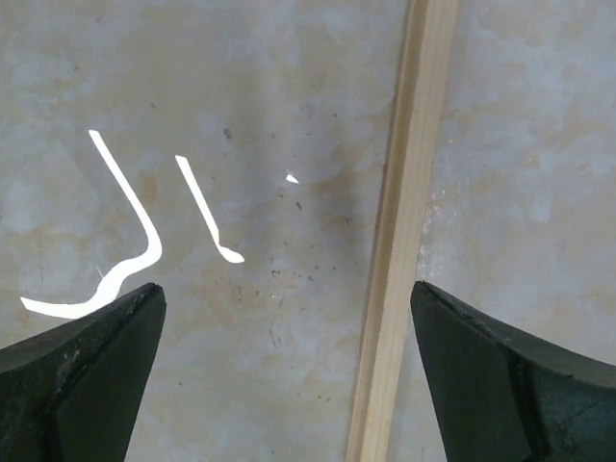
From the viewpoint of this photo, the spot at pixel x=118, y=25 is 8.9 inches away.
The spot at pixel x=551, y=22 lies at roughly 8.6 inches from the camera.
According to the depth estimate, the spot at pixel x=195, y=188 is 9.3 inches from the camera.
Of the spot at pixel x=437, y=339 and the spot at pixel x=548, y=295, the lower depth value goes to the spot at pixel x=437, y=339.
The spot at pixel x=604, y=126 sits 8.8 inches from the camera.
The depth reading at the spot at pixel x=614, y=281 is 9.3 inches.
